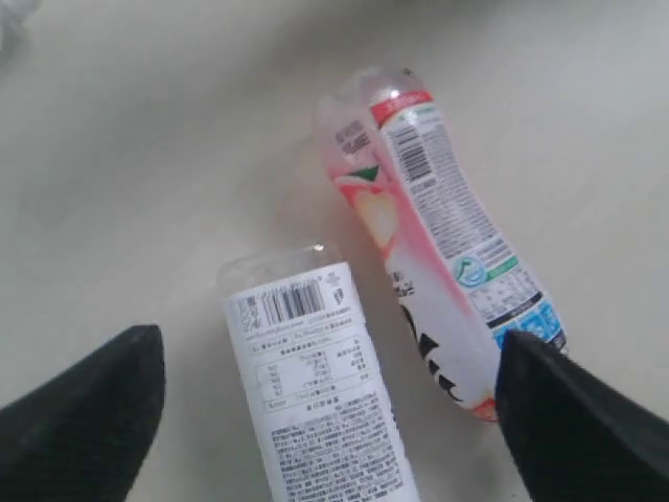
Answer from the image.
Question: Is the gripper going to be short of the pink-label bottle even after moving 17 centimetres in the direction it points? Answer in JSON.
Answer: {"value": false}

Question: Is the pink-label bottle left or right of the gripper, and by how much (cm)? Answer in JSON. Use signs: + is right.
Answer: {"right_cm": 4.5}

